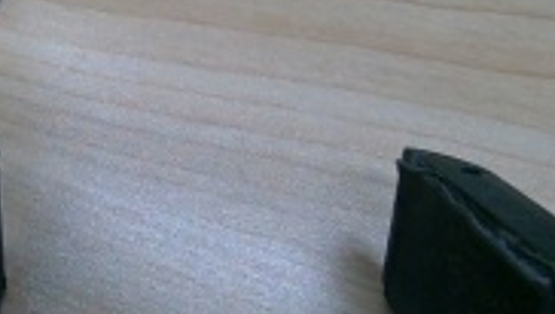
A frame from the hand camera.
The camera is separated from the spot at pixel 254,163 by 11.8 cm.
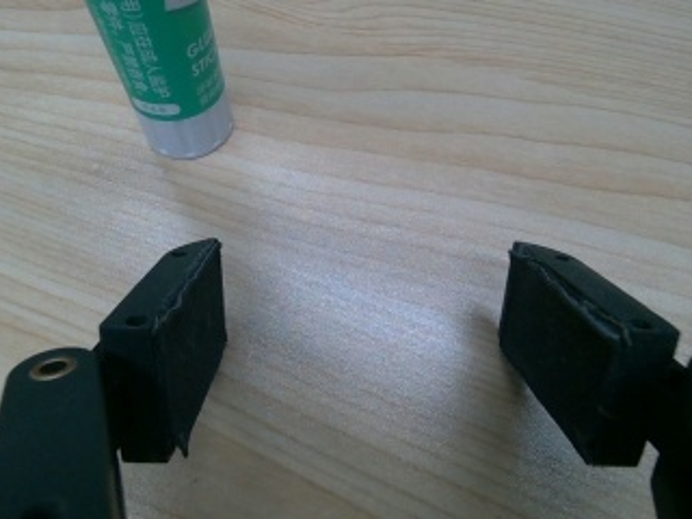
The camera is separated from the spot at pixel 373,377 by 10.2 cm.
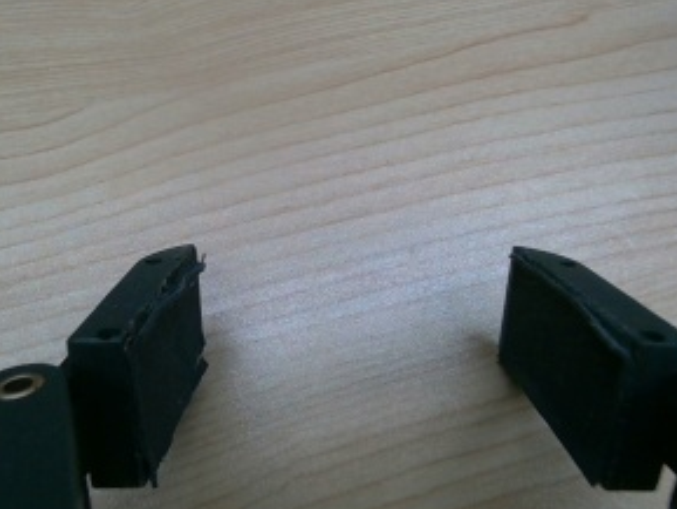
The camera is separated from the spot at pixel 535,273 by 8.3 cm.
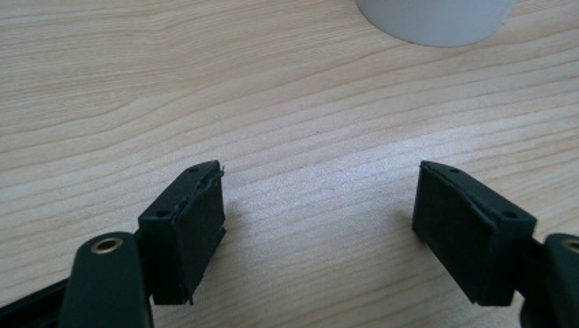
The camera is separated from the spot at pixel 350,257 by 10.2 cm.
